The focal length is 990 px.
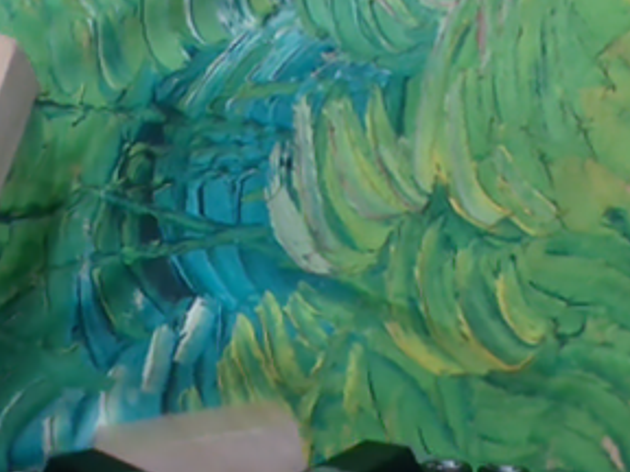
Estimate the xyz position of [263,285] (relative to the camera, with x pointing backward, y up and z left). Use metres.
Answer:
(-0.330, -0.016, 0.017)

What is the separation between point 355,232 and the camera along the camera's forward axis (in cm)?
33.6

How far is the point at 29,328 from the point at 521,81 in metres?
0.19

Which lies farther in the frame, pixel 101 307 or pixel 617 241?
pixel 617 241

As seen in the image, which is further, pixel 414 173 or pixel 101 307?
pixel 414 173

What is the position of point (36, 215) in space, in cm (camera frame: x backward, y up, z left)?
(-31.9, 0.7, 9.1)

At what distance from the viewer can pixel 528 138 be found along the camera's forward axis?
0.35 metres

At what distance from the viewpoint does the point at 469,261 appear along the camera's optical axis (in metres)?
0.34

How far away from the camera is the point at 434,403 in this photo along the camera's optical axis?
0.34 meters

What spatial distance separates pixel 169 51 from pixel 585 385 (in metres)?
0.18

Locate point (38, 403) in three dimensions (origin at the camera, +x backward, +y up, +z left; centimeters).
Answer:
(-31.4, -5.4, 8.9)

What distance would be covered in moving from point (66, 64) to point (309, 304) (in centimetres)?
11.4

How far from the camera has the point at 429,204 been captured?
1.119 ft

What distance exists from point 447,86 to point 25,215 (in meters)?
0.15

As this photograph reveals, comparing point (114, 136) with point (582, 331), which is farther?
point (582, 331)

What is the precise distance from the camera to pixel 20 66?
280mm

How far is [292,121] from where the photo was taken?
33.6 cm

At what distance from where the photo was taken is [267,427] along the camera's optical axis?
0.888 feet

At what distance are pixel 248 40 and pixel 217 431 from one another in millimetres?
136

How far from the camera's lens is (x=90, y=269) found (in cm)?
32.0

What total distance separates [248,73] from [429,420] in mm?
132
